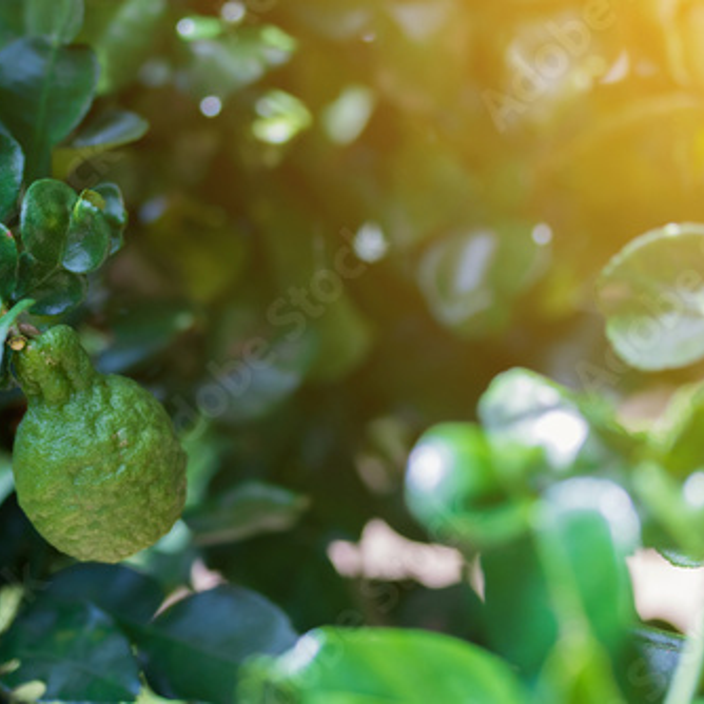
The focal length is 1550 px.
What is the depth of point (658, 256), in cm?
45.3
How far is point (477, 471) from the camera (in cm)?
35.3
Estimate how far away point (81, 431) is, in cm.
44.9
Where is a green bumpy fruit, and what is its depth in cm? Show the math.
Position in the image: (93, 454)
Edge pixels: (43, 336), (133, 553)
Apparent span = √((133 − 43)² + (553 − 336)²) = 235 px
Actual span ≈ 6.8 cm
Depth = focal length × actual span / apparent span = 1550 × 6.8 / 235 = 44.9 cm
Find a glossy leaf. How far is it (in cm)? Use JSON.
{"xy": [677, 296], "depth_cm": 45.4}
